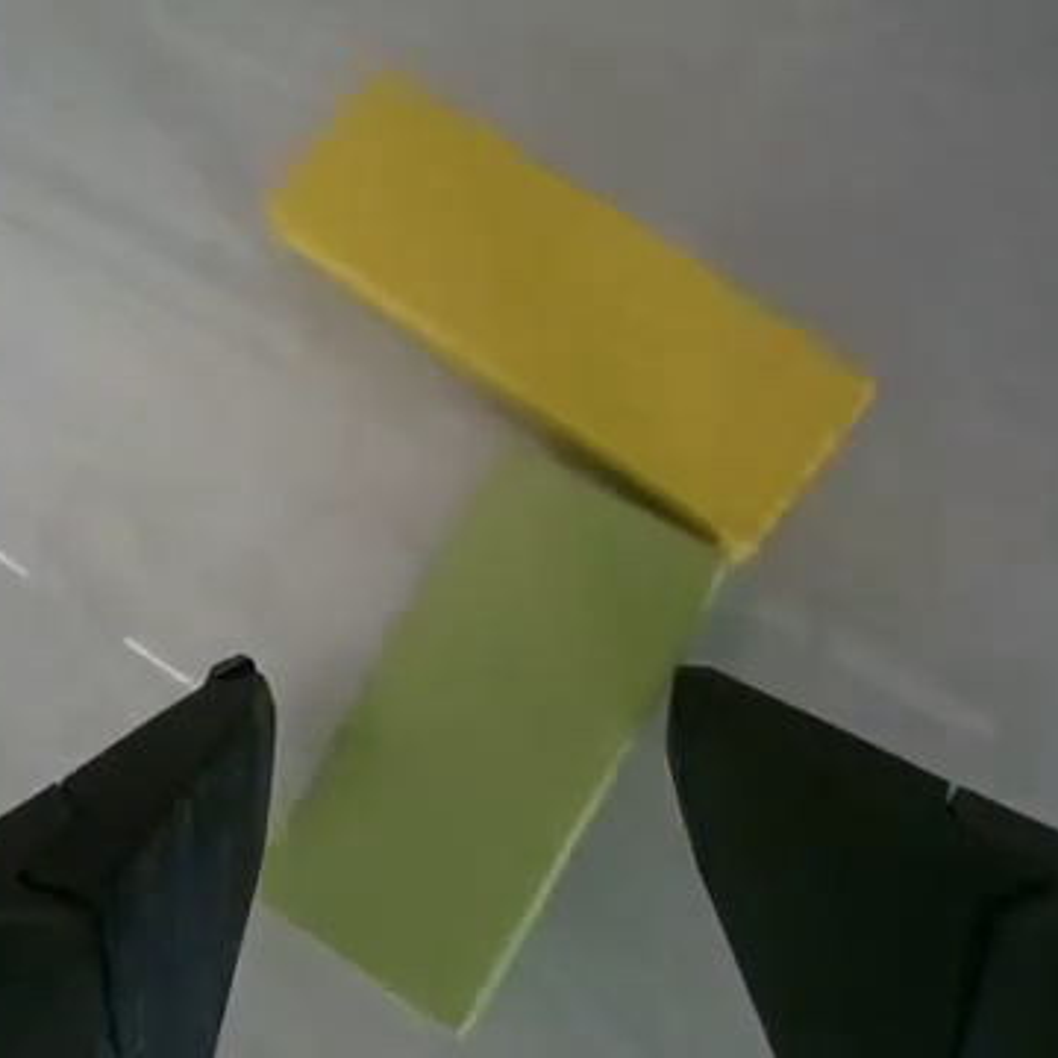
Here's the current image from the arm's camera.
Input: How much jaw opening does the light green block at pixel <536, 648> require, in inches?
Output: Close to 1.3 inches.
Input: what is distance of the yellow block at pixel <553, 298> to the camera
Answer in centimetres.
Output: Roughly 12.4 centimetres from the viewpoint.
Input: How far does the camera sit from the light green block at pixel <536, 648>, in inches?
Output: It's 4.7 inches away.
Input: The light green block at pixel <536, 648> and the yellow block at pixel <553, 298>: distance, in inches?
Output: Just about 1.8 inches.
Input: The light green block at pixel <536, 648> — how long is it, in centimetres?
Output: Probably 6.7 centimetres.
